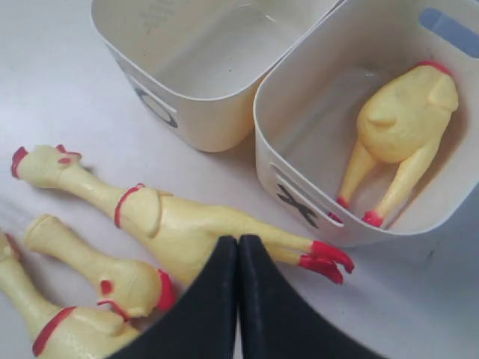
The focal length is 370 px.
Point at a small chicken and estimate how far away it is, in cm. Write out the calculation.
Pixel: (403, 121)
Endpoints: (358, 118), (432, 159)
Span in the image = √((432 − 358)² + (159 − 118)²) = 85 px
Physical span ≈ 8.1 cm
Depth = focal length × physical span ÷ span in the image = 370 × 8.1 ÷ 85 = 35.3 cm
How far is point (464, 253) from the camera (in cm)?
40.0
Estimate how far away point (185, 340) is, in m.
0.064
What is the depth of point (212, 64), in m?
0.490
